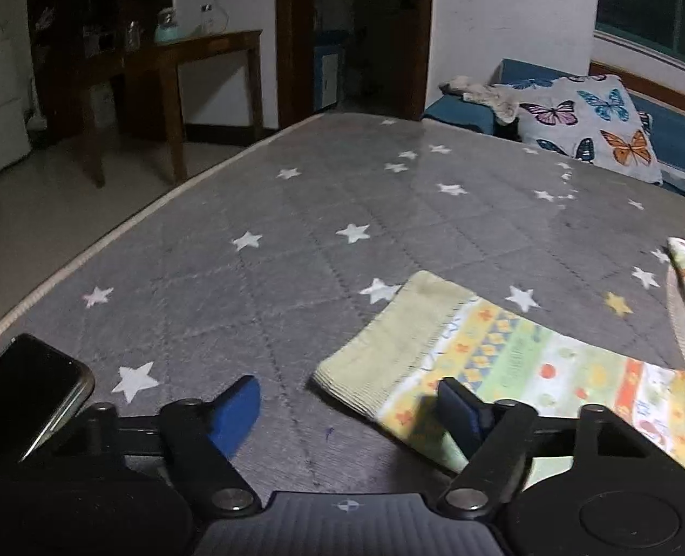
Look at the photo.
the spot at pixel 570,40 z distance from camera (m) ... 1.394
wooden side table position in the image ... 170,115
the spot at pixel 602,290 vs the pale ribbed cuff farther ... spot at pixel 602,290
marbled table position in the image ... Marbled table not found
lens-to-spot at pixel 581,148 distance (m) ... 1.196
